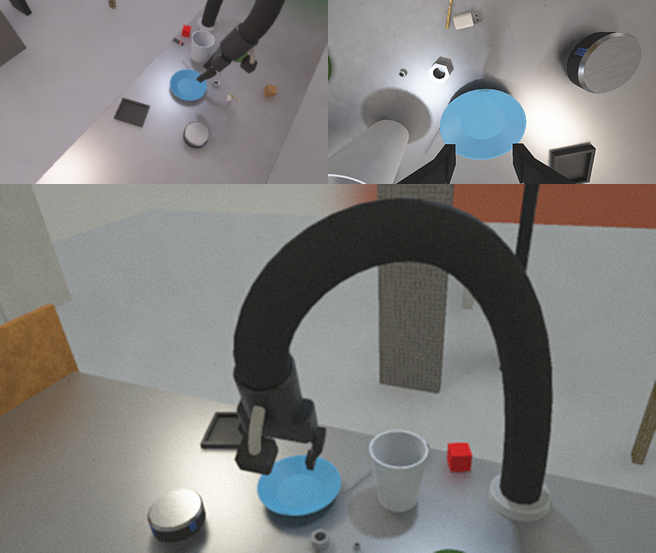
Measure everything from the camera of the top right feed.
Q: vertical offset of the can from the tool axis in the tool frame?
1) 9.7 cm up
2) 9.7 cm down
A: 1) 9.7 cm up
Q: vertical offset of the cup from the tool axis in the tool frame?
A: 1.9 cm down
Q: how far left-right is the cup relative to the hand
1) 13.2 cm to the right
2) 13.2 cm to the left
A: 2) 13.2 cm to the left
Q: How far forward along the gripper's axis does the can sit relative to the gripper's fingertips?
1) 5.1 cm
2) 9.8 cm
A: 1) 5.1 cm
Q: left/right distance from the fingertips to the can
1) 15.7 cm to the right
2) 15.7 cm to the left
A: 1) 15.7 cm to the right
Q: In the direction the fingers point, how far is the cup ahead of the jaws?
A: 1.1 cm
